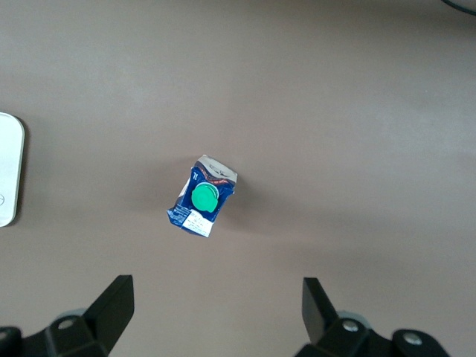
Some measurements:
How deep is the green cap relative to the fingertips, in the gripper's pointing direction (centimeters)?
19.2

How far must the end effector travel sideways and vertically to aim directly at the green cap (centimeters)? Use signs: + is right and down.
(-2.9, -2.1)

